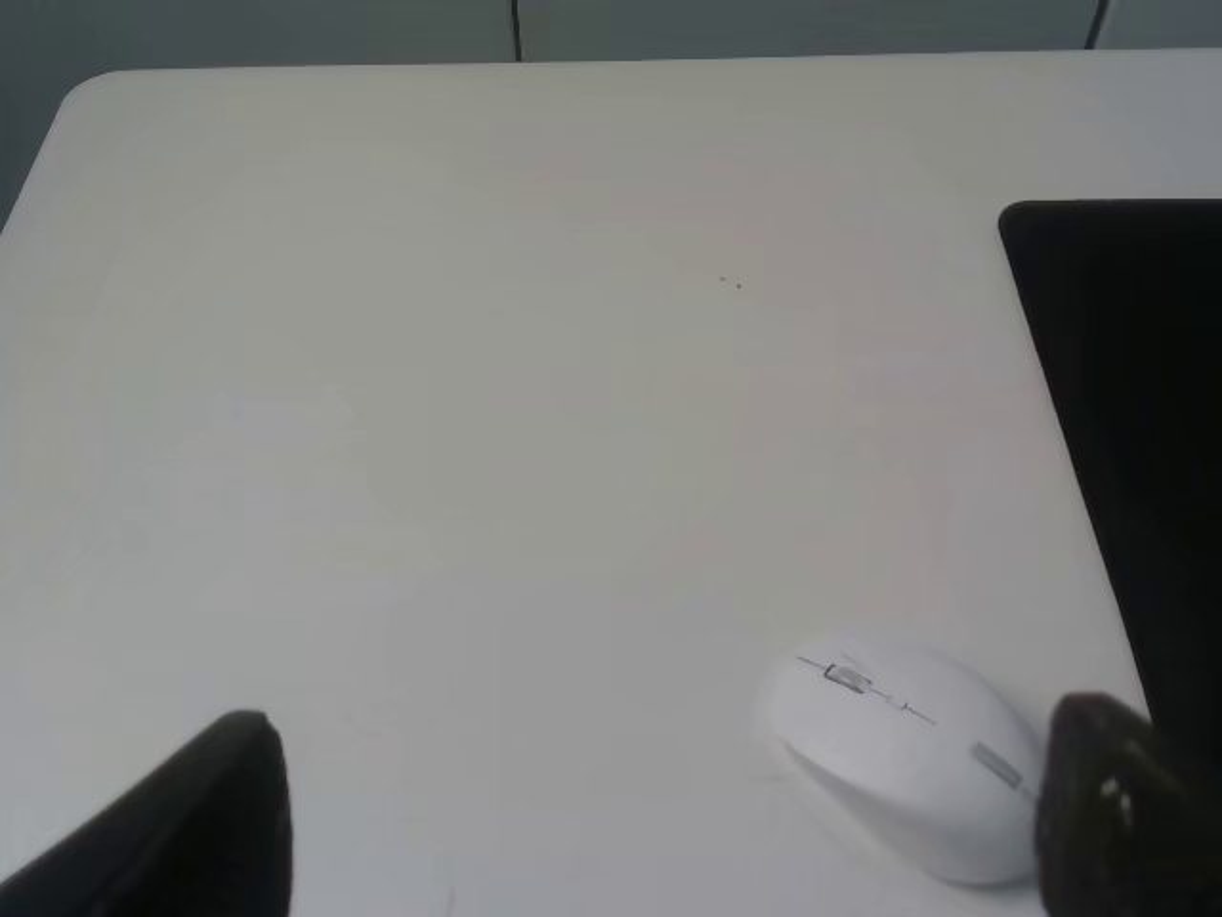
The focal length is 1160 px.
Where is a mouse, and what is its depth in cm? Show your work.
Pixel: (917, 755)
Edge pixels: (862, 824), (982, 680)
Size in pixels = √((982 − 862)² + (824 − 680)²) = 187 px
Actual size ≈ 6.2 cm
Distance = focal length × actual size ÷ size in pixels = 1160 × 6.2 ÷ 187 = 38.5 cm
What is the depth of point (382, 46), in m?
0.728
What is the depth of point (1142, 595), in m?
0.430
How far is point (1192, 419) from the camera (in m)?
0.481
